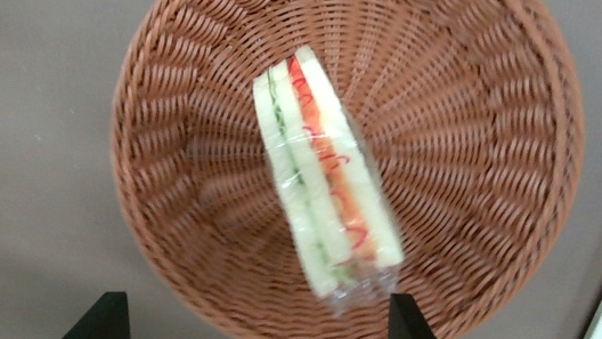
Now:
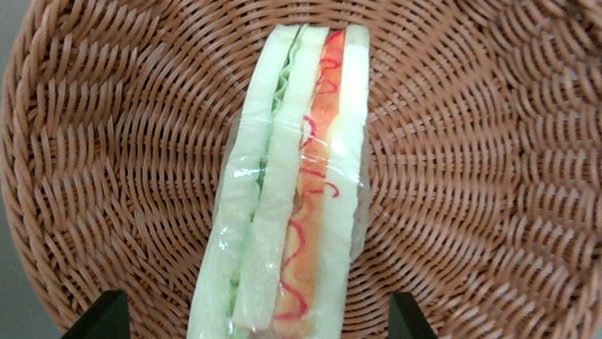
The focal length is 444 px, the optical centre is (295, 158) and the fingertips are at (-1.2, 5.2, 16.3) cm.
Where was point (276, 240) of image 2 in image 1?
[327, 207]
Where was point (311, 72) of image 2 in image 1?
[291, 96]
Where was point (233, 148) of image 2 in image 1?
[273, 172]
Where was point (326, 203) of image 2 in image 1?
[345, 169]
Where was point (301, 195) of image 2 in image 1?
[328, 174]
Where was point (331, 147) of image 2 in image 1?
[328, 135]
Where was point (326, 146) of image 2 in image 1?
[325, 136]
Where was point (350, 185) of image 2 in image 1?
[353, 149]
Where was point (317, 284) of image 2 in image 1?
[365, 216]
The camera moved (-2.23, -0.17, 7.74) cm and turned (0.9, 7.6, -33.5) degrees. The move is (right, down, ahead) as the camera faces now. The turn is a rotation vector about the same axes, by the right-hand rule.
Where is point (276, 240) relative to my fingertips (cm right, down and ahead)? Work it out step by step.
Match in image 1: (327, 207)
Lens distortion: small
Corrected for the turn = (327, 207) rotated by (-0.9, -7.6, 33.5) degrees = (237, 207)
Disparity in x = 237 - 276 = -39 px
Pixels from centre = 237 - 295 = -58 px
Depth = (focal length * move right - pixels from centre * move ahead) / disparity = (444 * (-2.23) - (-58) * 7.74) / (-39) = (-990.12 - (-448.92)) / (-39) = -541.2 / (-39) = 13.9 cm
Right of the camera = (x - centre x) * depth / focal length = (276 - 295) * 13.9 / 444 = -0.6 cm
Down from the camera = (y - centre y) * depth / focal length = (240 - 158) * 13.9 / 444 = 2.6 cm
Offset = (right, down, depth) - fingertips = (-0.6, 2.6, 13.9) - (-1.2, 5.2, 16.3) = (0.6, -2.6, -2.4) cm
Between the fingers? no
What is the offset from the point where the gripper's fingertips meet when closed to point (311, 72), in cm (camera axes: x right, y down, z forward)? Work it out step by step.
Match in image 1: (291, 96)
Lens distortion: small
Corrected for the turn = (291, 96) rotated by (-0.9, -7.6, 33.5) degrees = (268, 94)
Disparity in x = 268 - 311 = -43 px
Pixels from centre = 268 - 295 = -27 px
Depth = (focal length * move right - pixels from centre * move ahead) / disparity = (444 * (-2.23) - (-27) * 7.74) / (-43) = (-990.12 - (-208.98)) / (-43) = -781.14 / (-43) = 18.2 cm
Right of the camera = (x - centre x) * depth / focal length = (311 - 295) * 18.2 / 444 = 0.7 cm
Down from the camera = (y - centre y) * depth / focal length = (72 - 158) * 18.2 / 444 = -3.5 cm
Offset = (right, down, depth) - fingertips = (0.7, -3.5, 18.2) - (-1.2, 5.2, 16.3) = (1.9, -8.7, 1.9) cm
Between the fingers? no
